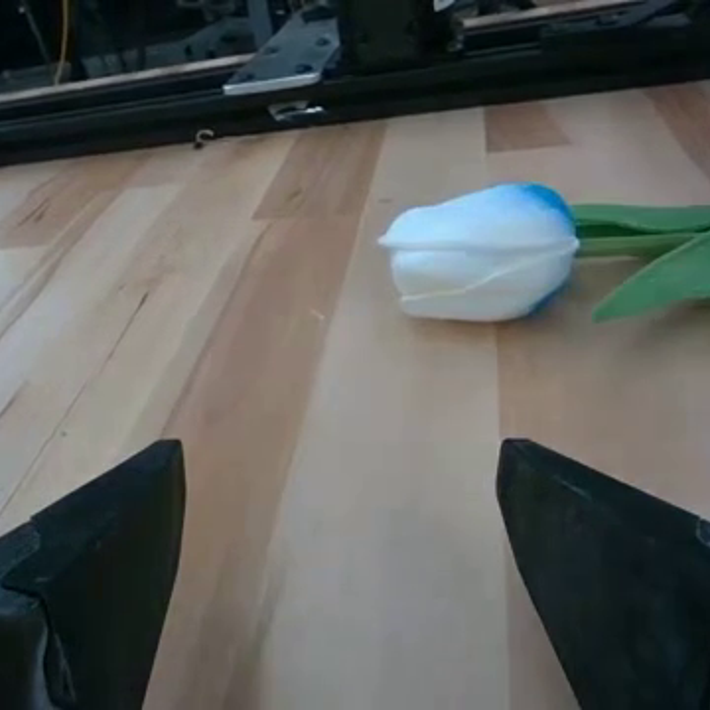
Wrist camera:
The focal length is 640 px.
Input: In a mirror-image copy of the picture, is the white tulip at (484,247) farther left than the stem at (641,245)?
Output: no
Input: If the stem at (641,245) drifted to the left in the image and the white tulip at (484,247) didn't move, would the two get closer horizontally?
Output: yes
